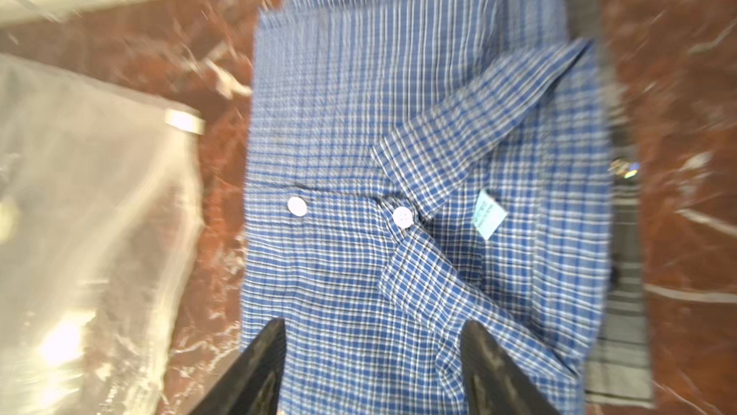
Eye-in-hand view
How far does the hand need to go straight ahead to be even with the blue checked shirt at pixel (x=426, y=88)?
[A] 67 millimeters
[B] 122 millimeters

B

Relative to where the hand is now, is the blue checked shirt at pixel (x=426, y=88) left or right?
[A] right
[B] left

A

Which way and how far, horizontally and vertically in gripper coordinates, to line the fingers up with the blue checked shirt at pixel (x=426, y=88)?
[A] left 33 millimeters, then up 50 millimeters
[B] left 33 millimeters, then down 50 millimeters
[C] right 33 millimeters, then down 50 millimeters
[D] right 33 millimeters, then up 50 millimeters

D

